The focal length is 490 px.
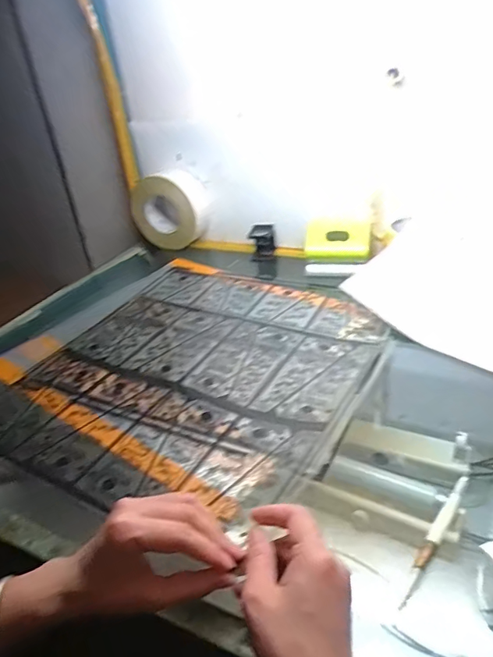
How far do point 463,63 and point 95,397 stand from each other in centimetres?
77.2

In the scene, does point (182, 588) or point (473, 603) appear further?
point (473, 603)

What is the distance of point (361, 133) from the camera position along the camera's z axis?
0.89 m

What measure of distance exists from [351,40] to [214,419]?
2.029 feet

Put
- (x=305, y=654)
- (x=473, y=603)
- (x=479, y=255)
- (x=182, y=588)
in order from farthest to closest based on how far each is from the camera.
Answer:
(x=479, y=255), (x=473, y=603), (x=182, y=588), (x=305, y=654)

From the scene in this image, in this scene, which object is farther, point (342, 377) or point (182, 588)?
point (342, 377)

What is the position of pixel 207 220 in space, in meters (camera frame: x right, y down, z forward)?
(-0.079, -0.220, 0.995)

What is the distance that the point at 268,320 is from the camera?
2.308ft

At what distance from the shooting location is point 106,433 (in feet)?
1.76

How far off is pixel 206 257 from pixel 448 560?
659mm

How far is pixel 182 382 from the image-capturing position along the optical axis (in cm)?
59.8

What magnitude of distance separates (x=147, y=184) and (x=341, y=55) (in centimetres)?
42.4

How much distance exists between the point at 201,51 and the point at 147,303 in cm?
38.4

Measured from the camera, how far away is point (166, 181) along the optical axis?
95.5cm

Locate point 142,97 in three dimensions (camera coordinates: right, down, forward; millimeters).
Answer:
(-187, -415, 880)

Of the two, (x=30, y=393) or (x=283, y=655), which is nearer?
(x=283, y=655)

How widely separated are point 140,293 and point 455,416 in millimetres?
531

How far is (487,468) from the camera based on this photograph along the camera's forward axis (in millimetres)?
628

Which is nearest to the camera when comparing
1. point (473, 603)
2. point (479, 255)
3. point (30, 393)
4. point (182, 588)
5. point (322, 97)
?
point (182, 588)

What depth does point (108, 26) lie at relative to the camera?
0.72 m

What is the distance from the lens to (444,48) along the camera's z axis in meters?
0.78

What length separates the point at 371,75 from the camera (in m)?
0.81

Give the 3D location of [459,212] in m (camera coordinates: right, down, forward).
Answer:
(0.296, -0.161, 0.678)
